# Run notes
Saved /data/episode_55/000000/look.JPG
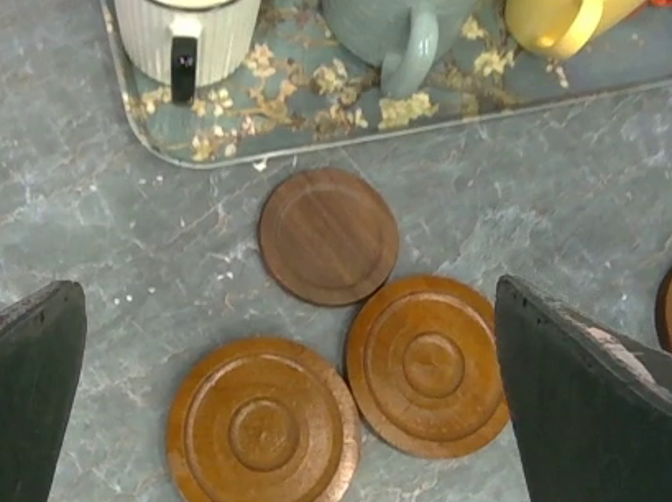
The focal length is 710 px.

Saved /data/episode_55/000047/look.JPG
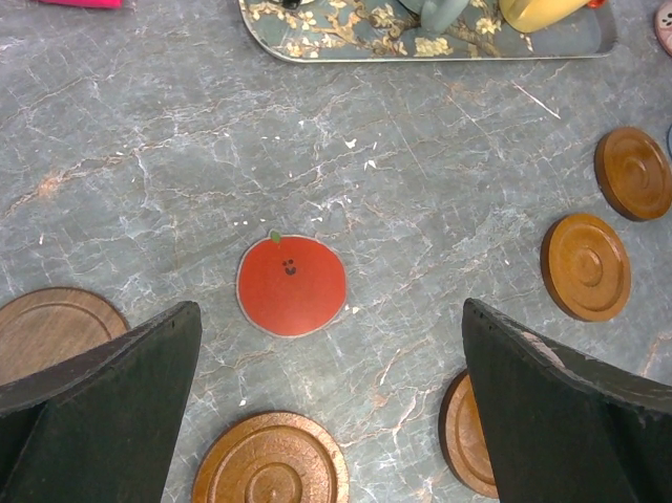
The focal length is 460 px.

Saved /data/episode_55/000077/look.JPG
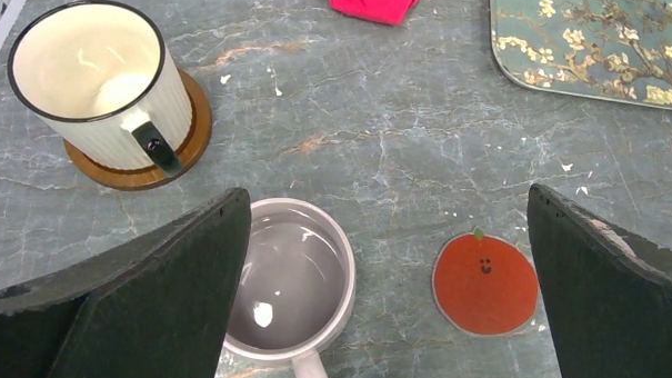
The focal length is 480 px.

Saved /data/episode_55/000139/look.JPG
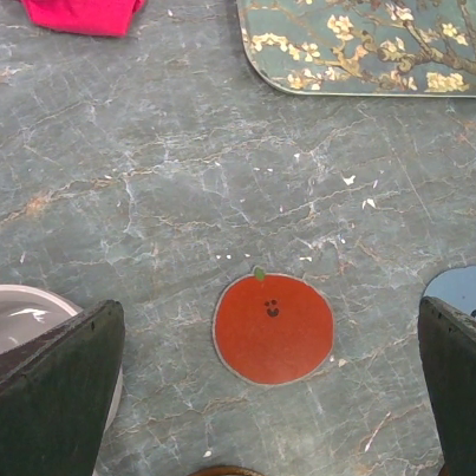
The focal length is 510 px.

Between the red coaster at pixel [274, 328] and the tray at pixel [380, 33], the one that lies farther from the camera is the tray.
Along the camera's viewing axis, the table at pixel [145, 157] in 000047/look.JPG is 33.2 cm out.
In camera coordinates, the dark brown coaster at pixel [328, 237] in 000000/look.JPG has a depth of 44.6 cm.
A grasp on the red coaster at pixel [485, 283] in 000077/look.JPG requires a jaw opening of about 8.7 cm.
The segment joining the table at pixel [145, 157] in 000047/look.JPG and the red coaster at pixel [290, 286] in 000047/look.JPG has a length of 14.3 cm.
